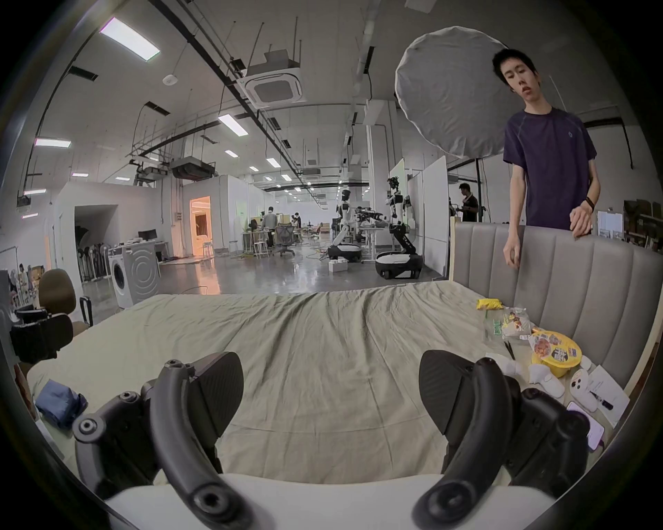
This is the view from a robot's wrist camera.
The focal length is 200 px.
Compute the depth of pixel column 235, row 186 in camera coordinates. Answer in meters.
6.581 m or so.
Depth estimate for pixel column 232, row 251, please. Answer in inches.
The depth is 254.0 in.
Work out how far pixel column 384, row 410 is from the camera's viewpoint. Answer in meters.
Roughly 0.310 m.
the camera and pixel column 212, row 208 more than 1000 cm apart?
no
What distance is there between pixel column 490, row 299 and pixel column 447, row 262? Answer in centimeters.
roughly 204.4 cm
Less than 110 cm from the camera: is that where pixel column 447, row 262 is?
no
